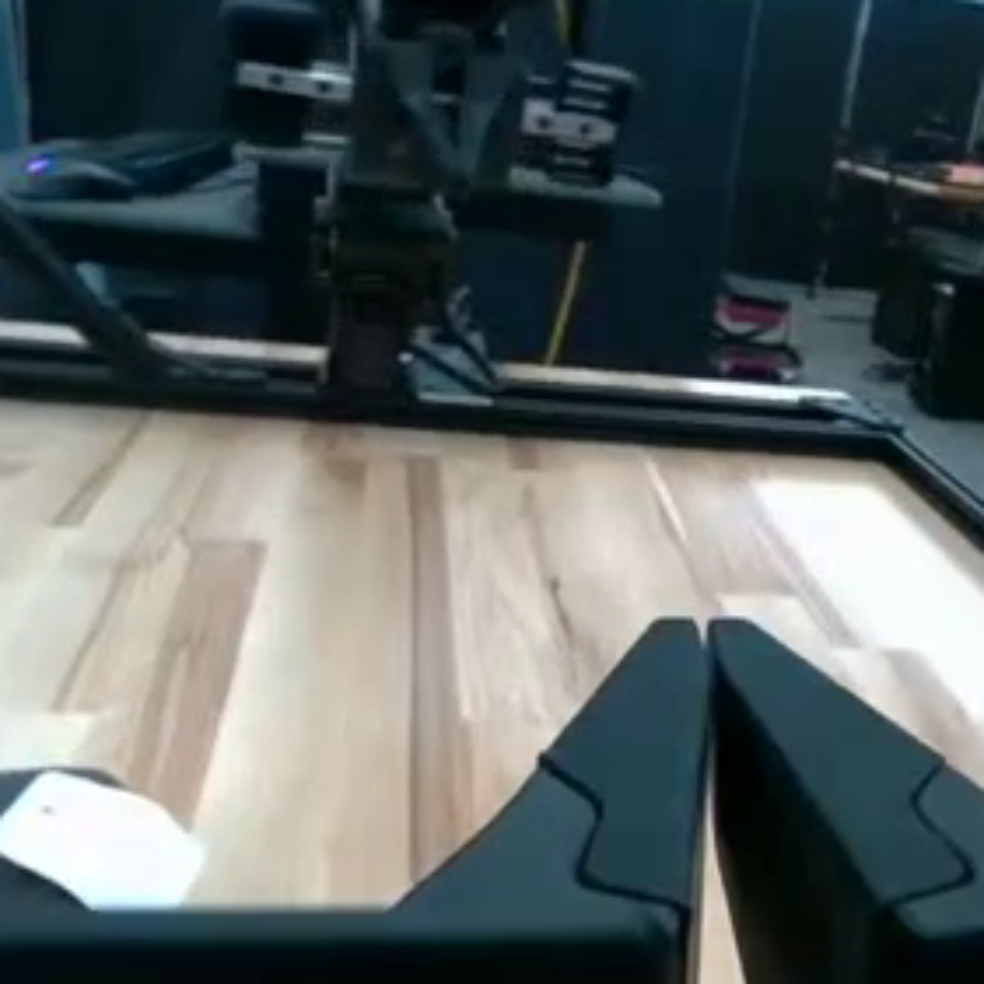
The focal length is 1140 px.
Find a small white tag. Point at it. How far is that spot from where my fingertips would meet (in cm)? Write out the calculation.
Where the fingertips would meet: at (713, 675), depth ~ 10.9 cm
Small white tag: at (85, 831), depth ~ 27.4 cm
Forward = object depth - fingertip depth = 27.4 - 10.9 = 16.5 cm
Right of the fingertips ~ -13.6 cm
Down from the fingertips ~ 6.7 cm
Total distance = sqrt(forward**2 + right**2 + down**2) = sqrt(16.5**2 + (-13.6)**2 + 6.7**2) = 22.4 cm
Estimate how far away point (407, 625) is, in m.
0.49
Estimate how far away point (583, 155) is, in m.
0.55
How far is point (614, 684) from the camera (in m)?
0.09
